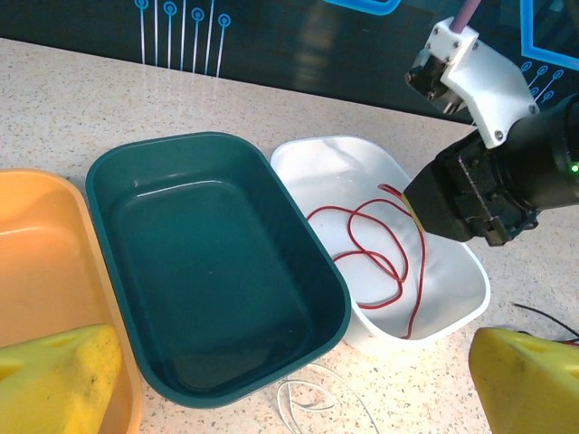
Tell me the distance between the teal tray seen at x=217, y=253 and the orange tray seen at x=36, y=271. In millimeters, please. 152
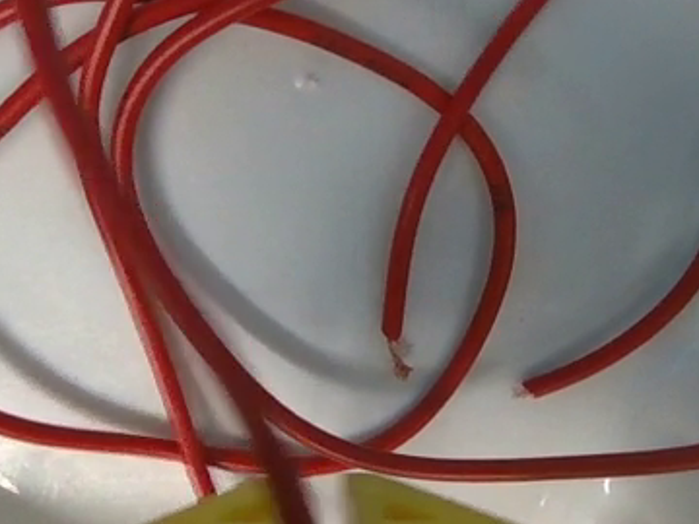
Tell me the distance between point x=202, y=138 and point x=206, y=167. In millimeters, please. 4
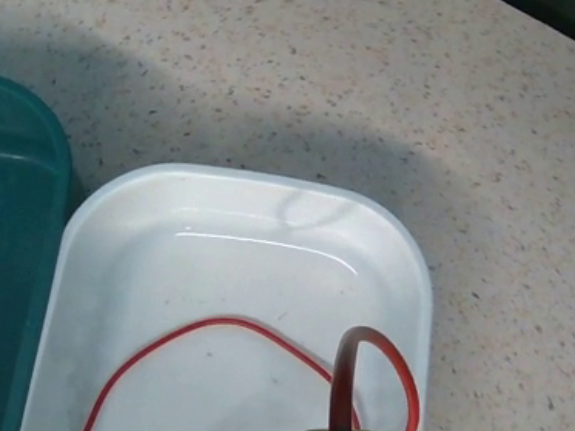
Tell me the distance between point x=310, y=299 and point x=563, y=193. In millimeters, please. 165
